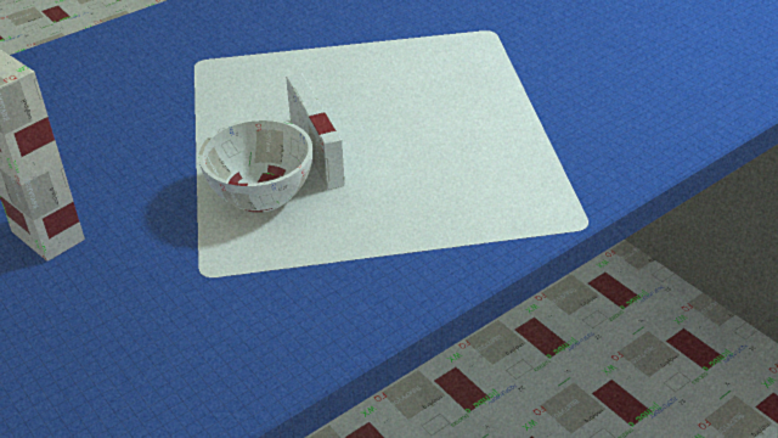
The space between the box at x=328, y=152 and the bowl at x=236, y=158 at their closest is 0.006 m.
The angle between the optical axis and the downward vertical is 49°.
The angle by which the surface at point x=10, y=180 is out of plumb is 0°.
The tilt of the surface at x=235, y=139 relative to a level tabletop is 76°.
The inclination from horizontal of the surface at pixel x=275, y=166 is 51°.
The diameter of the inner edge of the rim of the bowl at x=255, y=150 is 0.077 m.
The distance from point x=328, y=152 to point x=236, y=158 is 0.078 m.
